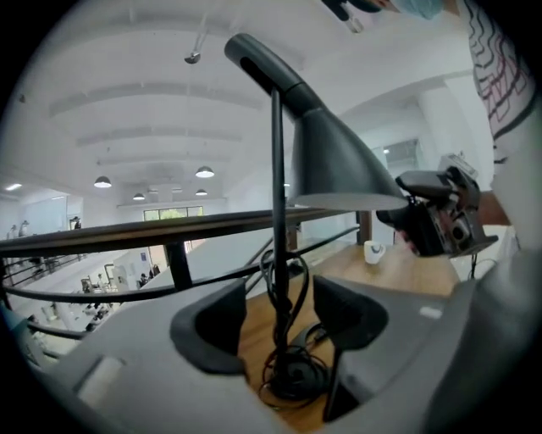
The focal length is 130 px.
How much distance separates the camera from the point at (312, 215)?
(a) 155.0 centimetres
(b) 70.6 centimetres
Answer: b
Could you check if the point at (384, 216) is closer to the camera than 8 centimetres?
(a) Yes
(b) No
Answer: b
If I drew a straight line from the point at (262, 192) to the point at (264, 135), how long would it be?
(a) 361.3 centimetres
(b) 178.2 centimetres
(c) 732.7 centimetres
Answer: b
